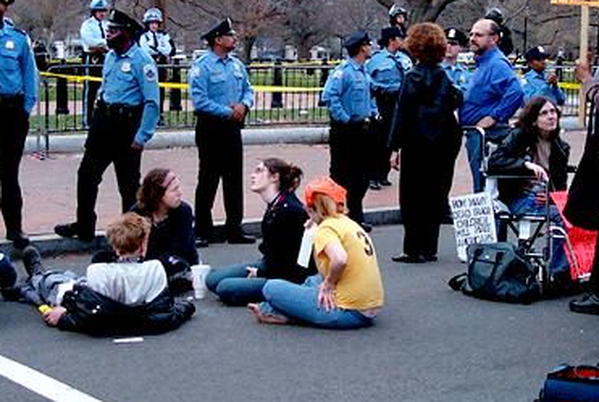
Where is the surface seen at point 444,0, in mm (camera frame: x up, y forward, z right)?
(4073, 24846, 2953)

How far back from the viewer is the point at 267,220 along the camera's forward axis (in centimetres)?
845

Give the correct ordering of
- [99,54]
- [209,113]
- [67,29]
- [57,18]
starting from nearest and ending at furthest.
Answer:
[209,113] < [99,54] < [57,18] < [67,29]

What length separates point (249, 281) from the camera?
8.37 metres

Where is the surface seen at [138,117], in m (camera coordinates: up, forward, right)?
(0.73, 10.52, -1.40)

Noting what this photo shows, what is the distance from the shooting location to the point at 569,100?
94.3 feet

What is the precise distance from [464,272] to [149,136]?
288 centimetres

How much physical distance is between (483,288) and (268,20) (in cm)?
3491

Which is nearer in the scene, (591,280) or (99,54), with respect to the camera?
(591,280)

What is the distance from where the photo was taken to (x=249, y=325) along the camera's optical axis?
7.93 metres

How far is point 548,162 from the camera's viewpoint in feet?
32.4

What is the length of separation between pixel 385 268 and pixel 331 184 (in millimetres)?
2335

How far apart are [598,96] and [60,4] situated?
112 ft

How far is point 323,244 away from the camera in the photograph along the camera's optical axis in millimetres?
7596

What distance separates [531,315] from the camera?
8412 millimetres

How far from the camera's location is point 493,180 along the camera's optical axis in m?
9.75

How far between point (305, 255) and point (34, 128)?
9362 mm

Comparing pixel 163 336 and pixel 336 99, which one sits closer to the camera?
pixel 163 336

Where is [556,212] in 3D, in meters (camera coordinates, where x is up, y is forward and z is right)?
(-0.08, 9.19, 1.90)

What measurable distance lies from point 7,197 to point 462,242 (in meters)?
3.76

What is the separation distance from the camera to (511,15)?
1573 inches

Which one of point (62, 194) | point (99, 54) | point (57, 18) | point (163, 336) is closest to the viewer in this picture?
point (163, 336)

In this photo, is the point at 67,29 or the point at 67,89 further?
the point at 67,29
